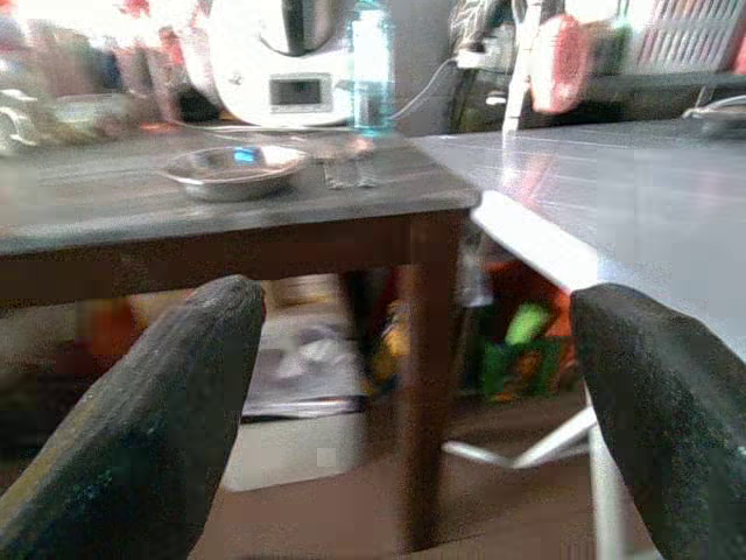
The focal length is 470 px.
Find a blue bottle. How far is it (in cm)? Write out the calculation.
Position in the image: (371, 28)
Opposite edges: (353, 68), (393, 66)
Size in pixels = sqrt((393 - 353)**2 + (68 - 66)**2) = 40 px
Actual size ~ 6.6 cm
Depth = focal length * actual size / size in pixels = 470 * 6.6 / 40 = 77.5 cm
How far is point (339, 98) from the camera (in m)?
0.846
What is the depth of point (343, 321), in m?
1.094
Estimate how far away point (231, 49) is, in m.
0.859
